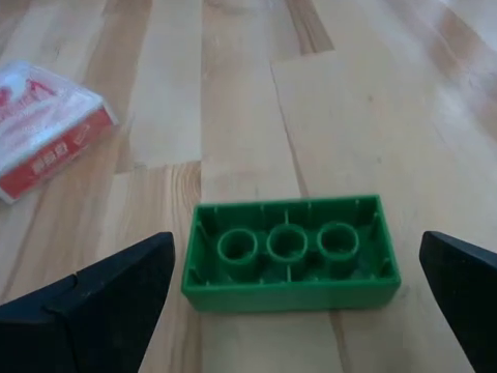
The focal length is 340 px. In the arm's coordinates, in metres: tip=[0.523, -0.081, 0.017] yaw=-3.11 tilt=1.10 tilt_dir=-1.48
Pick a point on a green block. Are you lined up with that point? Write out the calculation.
Green block: pixel (287, 255)
Where the gripper would land if it went straight down: (303, 248)
Offset right in the image ~ -0.005 m
Offset up in the image ~ -0.001 m
Image right, in the arm's axes = (cos(yaw), sin(yaw)) = (cos(-3.11), sin(-3.11)) = (-1.000, -0.032)
Image up, in the arm's axes = (-sin(yaw), cos(yaw)) = (0.032, -1.000)
Move = offset right * image right + offset up * image up = -0.005 * (-1.000, -0.032) + (-0.001) * (0.032, -1.000) = (0.005, 0.001) m
New position = tip + move = (0.523, -0.081) + (0.005, 0.001) = (0.528, -0.080) m
Distance to move = sqrt(0.005**2 + 0.001**2) = 0.005 m
Lined up (within 0.02 m)? 0.005 < 0.02, so yes
